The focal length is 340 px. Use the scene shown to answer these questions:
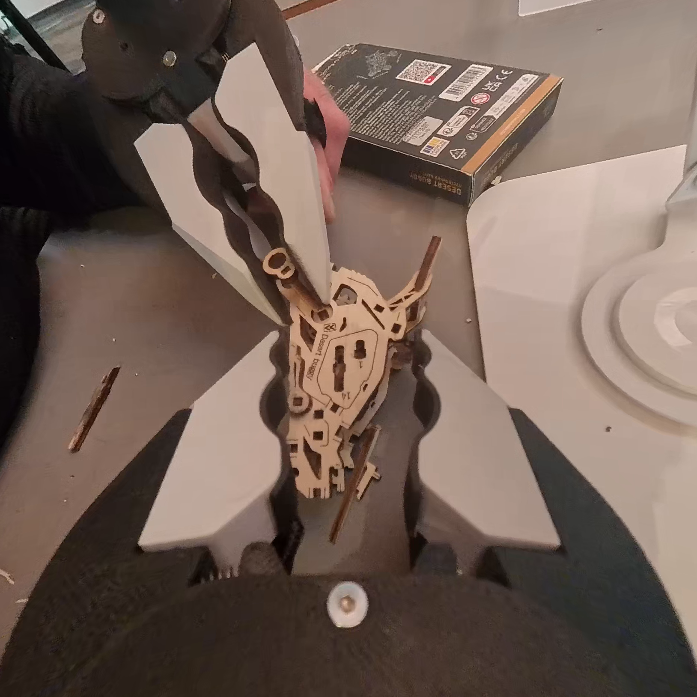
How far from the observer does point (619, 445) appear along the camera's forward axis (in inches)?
5.19

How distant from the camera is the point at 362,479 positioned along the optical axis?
154 mm

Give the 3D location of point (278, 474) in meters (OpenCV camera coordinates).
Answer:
(-0.015, 0.027, 0.072)

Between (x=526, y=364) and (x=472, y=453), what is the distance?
9.8cm

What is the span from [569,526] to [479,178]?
194 mm

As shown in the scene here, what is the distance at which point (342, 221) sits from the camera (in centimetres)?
24.3

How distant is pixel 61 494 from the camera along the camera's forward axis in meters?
0.201

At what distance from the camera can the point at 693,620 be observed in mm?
104

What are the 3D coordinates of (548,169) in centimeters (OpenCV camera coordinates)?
(12.1, -10.8, 21.3)

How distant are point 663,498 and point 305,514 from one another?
0.460 ft

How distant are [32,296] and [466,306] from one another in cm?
34.4

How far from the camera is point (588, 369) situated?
0.488ft

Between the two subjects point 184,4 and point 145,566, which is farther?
point 184,4

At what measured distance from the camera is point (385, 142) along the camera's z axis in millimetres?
228

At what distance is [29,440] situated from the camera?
22.9 cm

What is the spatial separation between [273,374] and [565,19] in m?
0.367

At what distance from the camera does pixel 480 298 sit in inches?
7.14

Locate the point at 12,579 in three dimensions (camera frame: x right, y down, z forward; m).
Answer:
(-0.182, 0.126, 0.183)

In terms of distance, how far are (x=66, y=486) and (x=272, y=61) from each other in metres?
0.245

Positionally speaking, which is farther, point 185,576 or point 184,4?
point 184,4
